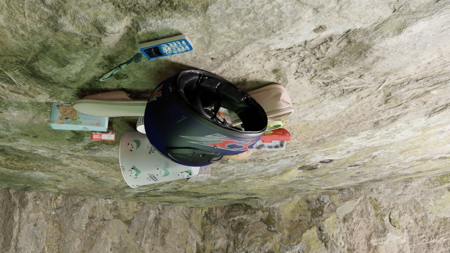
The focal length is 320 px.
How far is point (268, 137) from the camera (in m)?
1.253
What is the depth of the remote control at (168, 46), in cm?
74.9
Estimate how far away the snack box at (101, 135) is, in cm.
114.7
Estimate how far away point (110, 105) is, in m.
0.968
